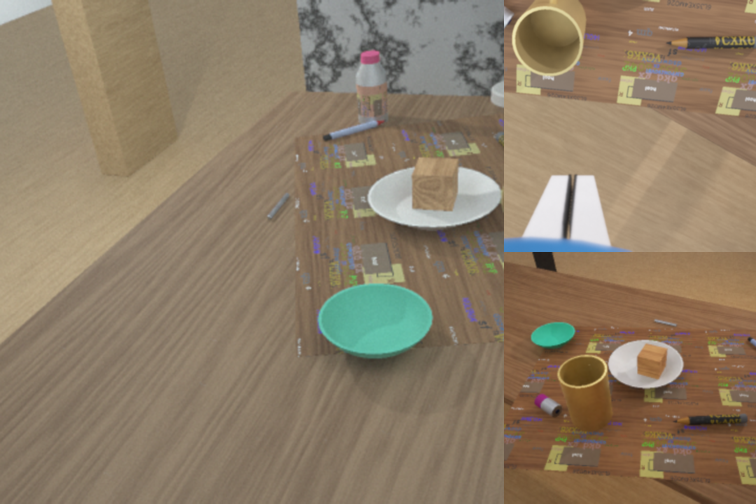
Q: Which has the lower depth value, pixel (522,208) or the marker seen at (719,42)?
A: The marker seen at (719,42).
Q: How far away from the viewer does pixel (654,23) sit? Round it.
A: 21 in.
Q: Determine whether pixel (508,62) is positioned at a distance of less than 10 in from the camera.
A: Nope.
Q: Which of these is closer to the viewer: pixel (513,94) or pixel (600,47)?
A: Pixel (600,47).
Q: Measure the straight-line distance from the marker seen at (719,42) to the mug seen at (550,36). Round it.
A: 9 in.
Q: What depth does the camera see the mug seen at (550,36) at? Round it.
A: 20 in.
